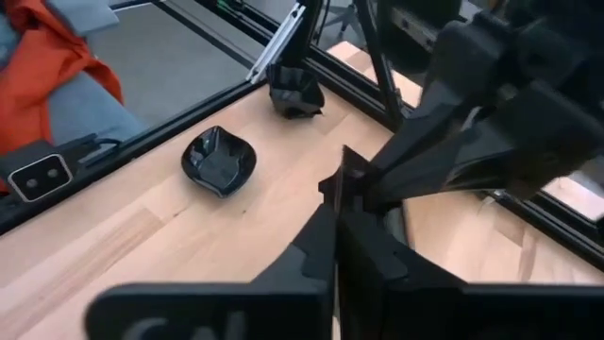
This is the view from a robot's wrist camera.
[request] whats closer to the camera the spot at pixel [458, 97] or the spot at pixel [176, 126]
[reply] spot at pixel [458, 97]
[request] Can you tell how far the spot at pixel [75, 77] is from the camera (meters)? Digits only.
[reply] 0.65
[request] For my depth test, please say which of the spot at pixel [421, 205] and the spot at pixel [417, 46] is the farther object.
[reply] spot at pixel [421, 205]
